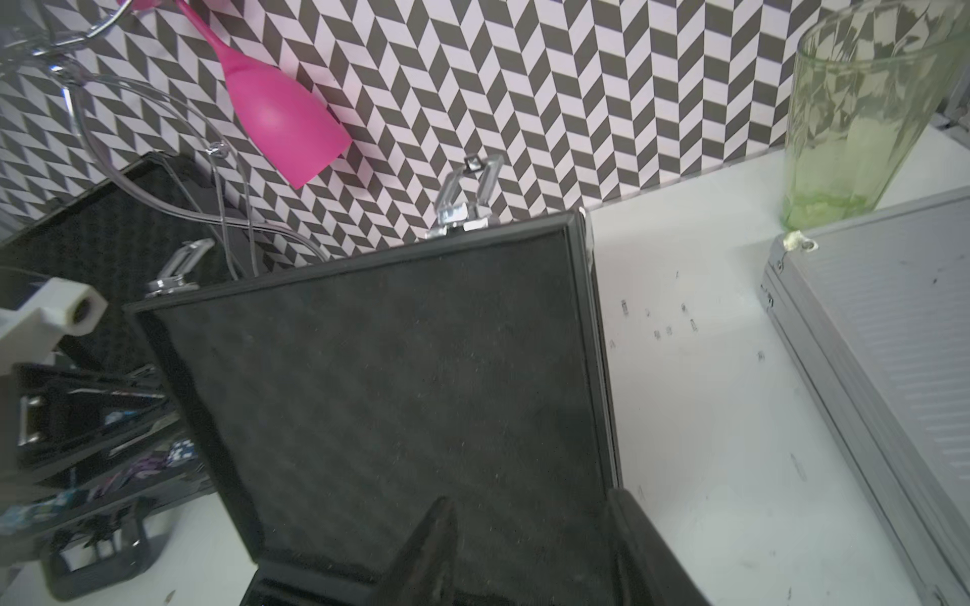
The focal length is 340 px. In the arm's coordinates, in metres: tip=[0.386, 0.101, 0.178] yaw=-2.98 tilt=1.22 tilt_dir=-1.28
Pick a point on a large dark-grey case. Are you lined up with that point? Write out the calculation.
Large dark-grey case: pixel (867, 281)
Where the gripper would land if it went straight down: (572, 564)
Gap right in the picture ~ 0.188 m
Gap up in the picture ~ 0.119 m
Picture right, in the arm's axes = (cos(yaw), sin(yaw)) = (cos(-2.98), sin(-2.98)) = (-0.987, -0.161)
Picture up, in the arm's axes = (-sin(yaw), cos(yaw)) = (0.161, -0.987)
Move = gap right * picture right + gap up * picture up = 0.188 * (-0.987, -0.161) + 0.119 * (0.161, -0.987) = (-0.166, -0.148) m
Target = tip + move = (0.386, 0.101) + (-0.166, -0.148) = (0.220, -0.047) m
Length of the move = sqrt((-0.166)**2 + (-0.148)**2) = 0.222 m
Lined up (within 0.02 m)? 0.222 >= 0.02, so no
